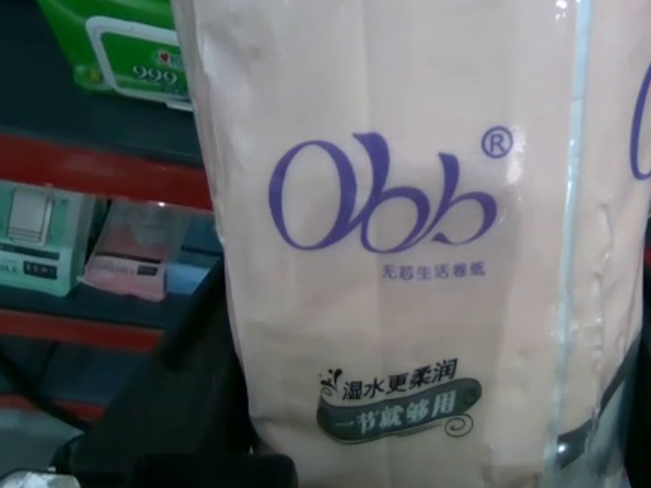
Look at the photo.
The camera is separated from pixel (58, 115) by 415 mm.
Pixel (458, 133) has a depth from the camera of 67 mm.
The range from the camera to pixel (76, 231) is 741 mm.
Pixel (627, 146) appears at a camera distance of 72 mm.
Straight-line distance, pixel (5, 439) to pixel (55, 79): 1003 mm.
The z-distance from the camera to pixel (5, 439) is 1138 mm.
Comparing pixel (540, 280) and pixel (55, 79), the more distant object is pixel (55, 79).
